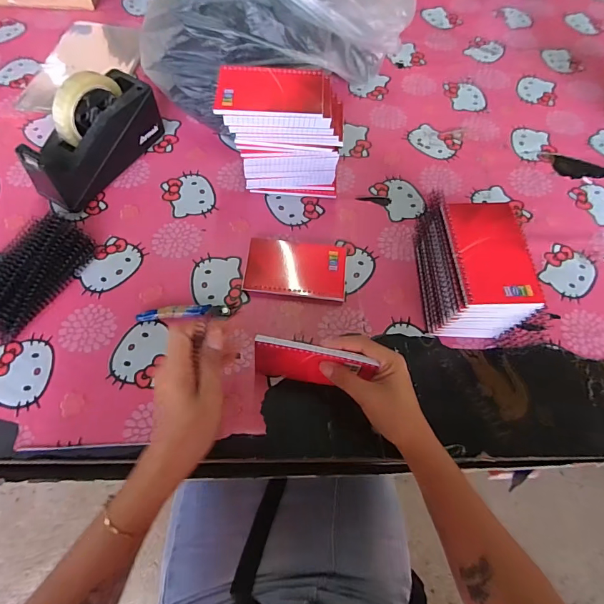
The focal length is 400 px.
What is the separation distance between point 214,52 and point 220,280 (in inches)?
12.94

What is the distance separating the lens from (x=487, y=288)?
43.2 cm

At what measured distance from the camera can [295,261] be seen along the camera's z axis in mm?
553

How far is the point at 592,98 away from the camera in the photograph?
749 millimetres

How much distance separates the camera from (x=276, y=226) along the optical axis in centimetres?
58.2

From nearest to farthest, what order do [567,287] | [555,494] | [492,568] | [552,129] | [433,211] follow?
[492,568] < [433,211] < [567,287] < [552,129] < [555,494]

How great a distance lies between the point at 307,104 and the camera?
469 mm

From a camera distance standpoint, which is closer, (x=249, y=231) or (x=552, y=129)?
(x=249, y=231)

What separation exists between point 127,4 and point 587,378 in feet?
3.566

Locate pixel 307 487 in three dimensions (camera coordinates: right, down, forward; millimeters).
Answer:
(8, 274, 625)

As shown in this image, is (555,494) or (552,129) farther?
(555,494)

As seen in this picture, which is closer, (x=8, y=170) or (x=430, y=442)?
(x=430, y=442)

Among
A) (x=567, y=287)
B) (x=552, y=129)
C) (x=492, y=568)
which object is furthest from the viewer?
(x=552, y=129)

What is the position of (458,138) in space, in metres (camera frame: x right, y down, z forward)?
(0.274, -0.290, 0.684)

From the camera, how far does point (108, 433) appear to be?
17.90 inches

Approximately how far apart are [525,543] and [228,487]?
3.911ft

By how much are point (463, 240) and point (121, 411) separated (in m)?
0.435

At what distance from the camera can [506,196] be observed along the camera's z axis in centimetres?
63.1

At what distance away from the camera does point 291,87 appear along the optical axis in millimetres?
479

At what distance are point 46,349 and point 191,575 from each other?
0.352m

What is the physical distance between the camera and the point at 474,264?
0.440 meters

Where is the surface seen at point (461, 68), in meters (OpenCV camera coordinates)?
(0.315, -0.463, 0.760)

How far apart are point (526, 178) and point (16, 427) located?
2.618ft
